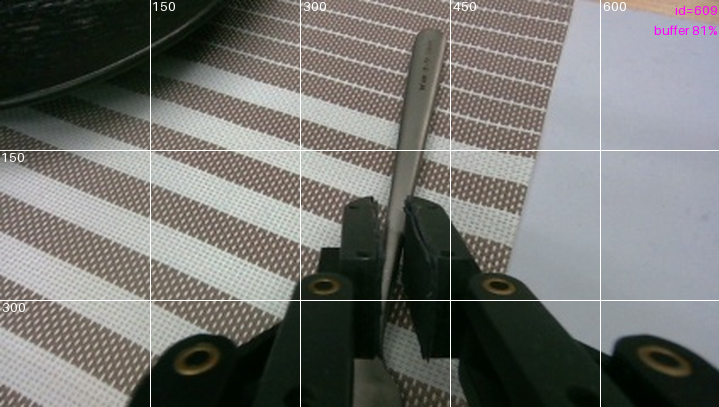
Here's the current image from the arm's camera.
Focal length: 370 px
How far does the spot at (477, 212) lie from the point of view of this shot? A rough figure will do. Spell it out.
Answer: Twelve centimetres.
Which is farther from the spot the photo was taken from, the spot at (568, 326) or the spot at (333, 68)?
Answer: The spot at (333, 68).
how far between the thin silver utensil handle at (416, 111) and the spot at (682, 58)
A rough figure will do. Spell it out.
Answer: Eleven centimetres.
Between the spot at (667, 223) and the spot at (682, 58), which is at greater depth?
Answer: The spot at (682, 58).
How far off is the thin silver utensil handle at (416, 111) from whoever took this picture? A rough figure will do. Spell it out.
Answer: Thirteen centimetres.
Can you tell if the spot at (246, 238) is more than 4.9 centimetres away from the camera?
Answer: Yes.
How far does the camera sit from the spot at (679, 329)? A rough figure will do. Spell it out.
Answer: Ten centimetres.
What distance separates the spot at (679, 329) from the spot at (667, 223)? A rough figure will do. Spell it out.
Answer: Three centimetres.
